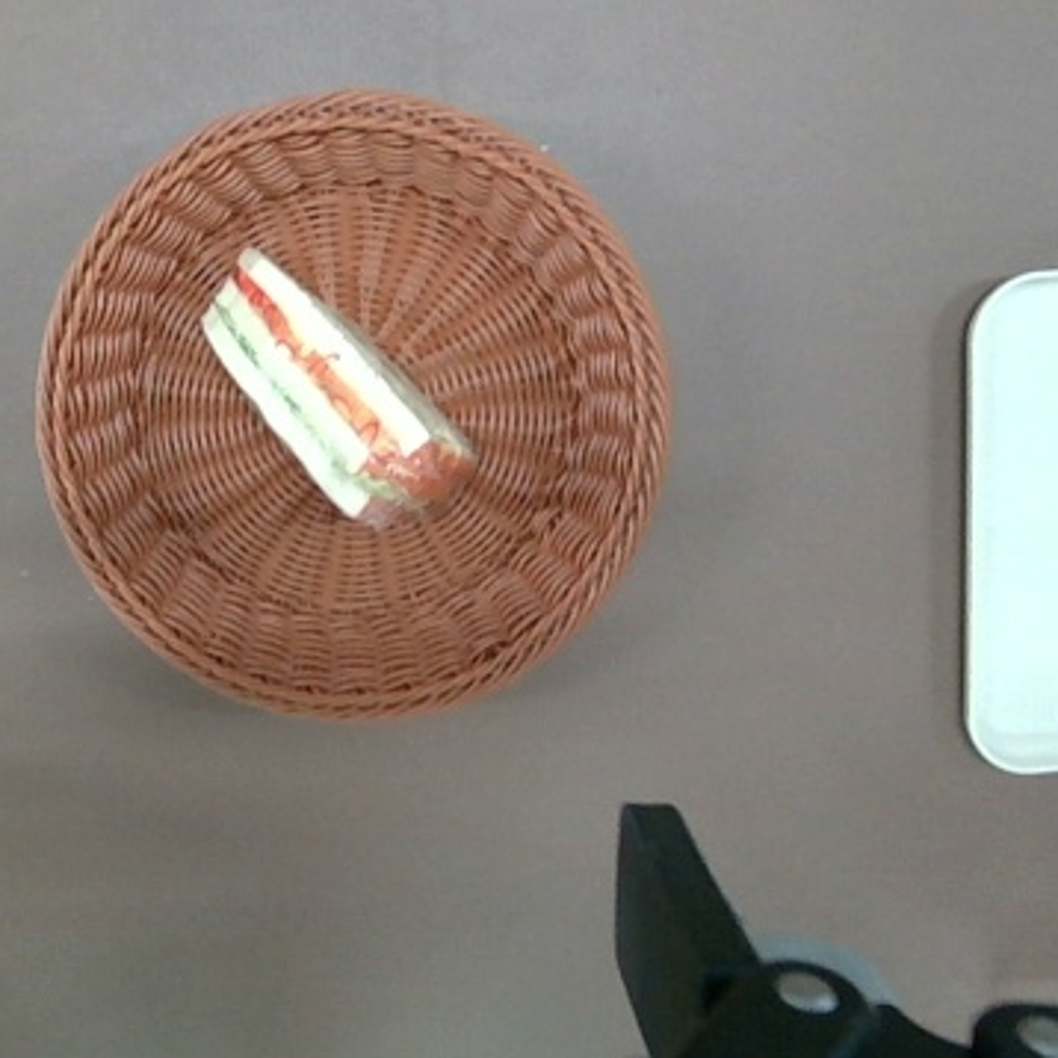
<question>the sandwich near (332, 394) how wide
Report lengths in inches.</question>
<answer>around 2.2 inches</answer>
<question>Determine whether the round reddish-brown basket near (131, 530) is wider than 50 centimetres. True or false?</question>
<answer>false</answer>
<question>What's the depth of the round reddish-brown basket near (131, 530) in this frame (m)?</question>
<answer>around 0.565 metres</answer>
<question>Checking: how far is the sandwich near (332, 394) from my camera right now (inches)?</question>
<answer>around 18.8 inches</answer>
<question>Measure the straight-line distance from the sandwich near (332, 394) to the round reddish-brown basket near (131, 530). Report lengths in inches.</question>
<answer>around 5.8 inches</answer>
